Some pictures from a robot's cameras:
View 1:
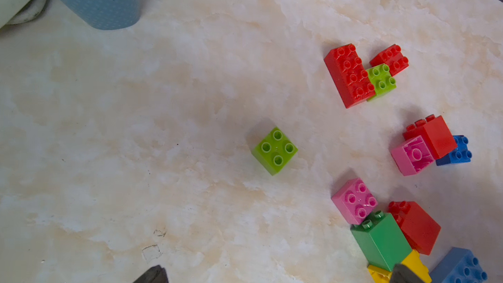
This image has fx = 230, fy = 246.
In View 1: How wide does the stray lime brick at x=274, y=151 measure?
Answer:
roughly 34 mm
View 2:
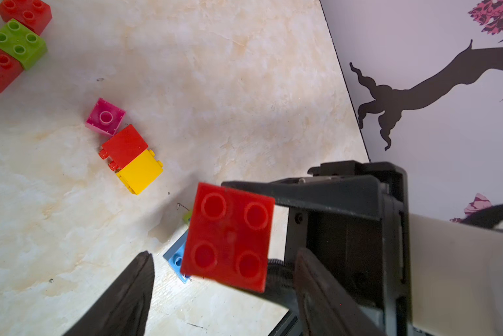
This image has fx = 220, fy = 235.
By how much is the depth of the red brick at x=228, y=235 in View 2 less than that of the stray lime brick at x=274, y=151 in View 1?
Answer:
139 mm
